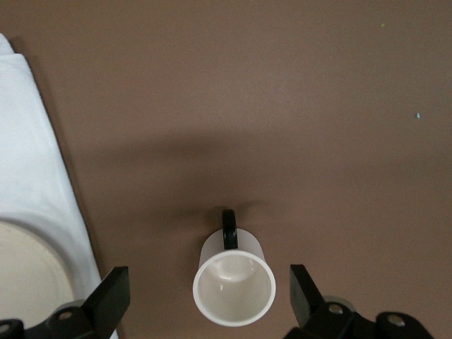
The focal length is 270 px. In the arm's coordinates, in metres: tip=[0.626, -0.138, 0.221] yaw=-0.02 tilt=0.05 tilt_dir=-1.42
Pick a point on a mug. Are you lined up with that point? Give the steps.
Mug: pixel (236, 294)
Where the gripper would land: (217, 188)
Gap right in the picture ~ 0.025 m
Gap up in the picture ~ -0.142 m
Picture right, in the arm's axes = (cos(yaw), sin(yaw)) = (cos(-0.02), sin(-0.02)) = (1.000, -0.020)
Picture up, in the arm's axes = (-sin(yaw), cos(yaw)) = (0.020, 1.000)
Move = gap right * picture right + gap up * picture up = 0.025 * (1.000, -0.020) + (-0.142) * (0.020, 1.000) = (0.022, -0.142) m
Target = tip + move = (0.626, -0.138) + (0.022, -0.142) = (0.648, -0.280) m
Distance to move = sqrt(0.022**2 + (-0.142)**2) = 0.144 m
Lined up (within 0.02 m)? 0.144 >= 0.02, so no
